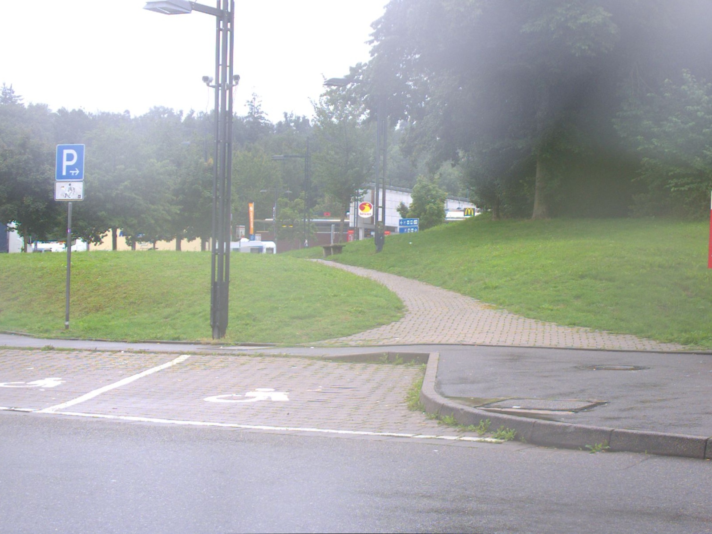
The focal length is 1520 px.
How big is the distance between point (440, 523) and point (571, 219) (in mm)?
37432

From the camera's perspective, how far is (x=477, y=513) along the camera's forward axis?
8.63m

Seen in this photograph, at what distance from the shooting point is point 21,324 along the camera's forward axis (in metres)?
26.6

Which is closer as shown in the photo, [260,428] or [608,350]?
[260,428]

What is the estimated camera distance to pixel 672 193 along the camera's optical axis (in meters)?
43.4

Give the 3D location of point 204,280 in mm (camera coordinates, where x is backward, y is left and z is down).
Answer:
(-28260, 2810, 238)

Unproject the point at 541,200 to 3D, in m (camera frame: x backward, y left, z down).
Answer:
(-50.25, -6.11, -2.18)

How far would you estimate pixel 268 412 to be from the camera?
14570mm

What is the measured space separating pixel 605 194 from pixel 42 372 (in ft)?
108

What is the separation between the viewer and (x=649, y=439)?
1101 cm

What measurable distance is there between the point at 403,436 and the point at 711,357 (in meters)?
7.30

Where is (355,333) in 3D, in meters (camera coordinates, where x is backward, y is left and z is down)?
(-23.22, 0.01, 1.01)

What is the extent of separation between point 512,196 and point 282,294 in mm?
28269

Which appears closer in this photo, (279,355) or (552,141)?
(279,355)

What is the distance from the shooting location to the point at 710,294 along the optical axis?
92.5ft

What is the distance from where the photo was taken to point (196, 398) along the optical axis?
1595 centimetres

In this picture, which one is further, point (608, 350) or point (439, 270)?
point (439, 270)

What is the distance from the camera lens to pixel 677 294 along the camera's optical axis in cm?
2785

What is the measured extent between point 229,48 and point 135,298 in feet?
21.2

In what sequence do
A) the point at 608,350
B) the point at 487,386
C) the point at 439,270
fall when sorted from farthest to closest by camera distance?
the point at 439,270, the point at 608,350, the point at 487,386

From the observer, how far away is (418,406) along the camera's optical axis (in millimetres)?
14530

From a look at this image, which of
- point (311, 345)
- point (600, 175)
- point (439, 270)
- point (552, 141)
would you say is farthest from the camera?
point (600, 175)

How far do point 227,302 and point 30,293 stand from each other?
7804mm
